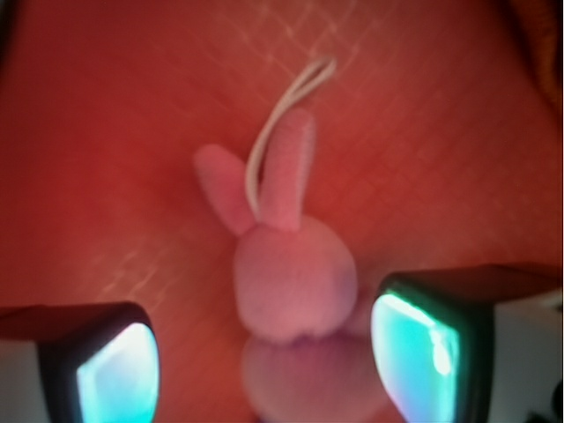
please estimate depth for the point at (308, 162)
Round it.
8 centimeters
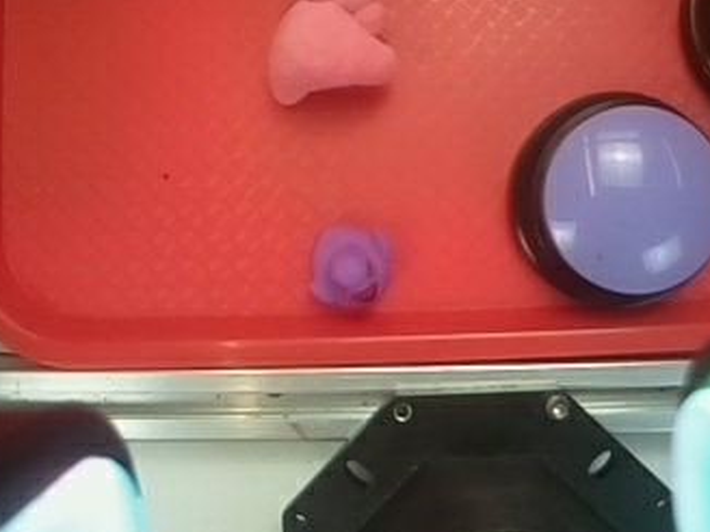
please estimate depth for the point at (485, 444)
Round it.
26 centimeters
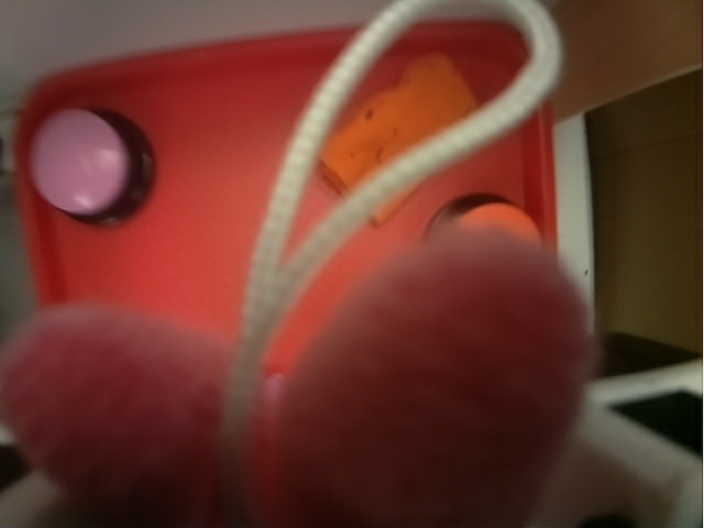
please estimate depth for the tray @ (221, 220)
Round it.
26 centimeters
